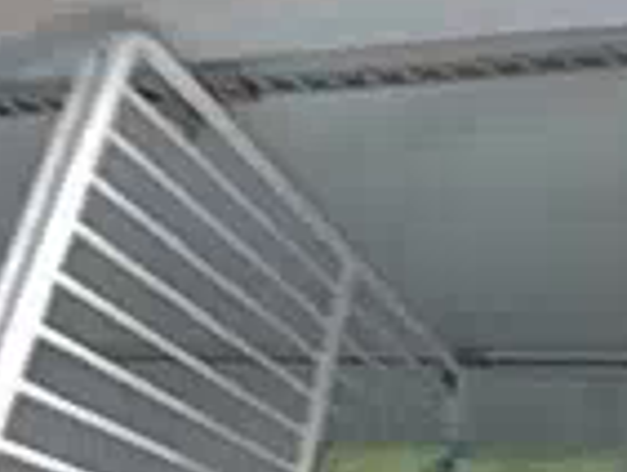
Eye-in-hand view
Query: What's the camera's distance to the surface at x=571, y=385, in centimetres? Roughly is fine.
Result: 57 centimetres
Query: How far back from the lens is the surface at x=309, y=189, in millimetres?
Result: 428 millimetres
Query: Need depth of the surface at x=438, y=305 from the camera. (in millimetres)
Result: 520 millimetres
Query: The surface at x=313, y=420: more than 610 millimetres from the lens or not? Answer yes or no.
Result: no
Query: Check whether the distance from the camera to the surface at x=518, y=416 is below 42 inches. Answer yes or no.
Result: yes
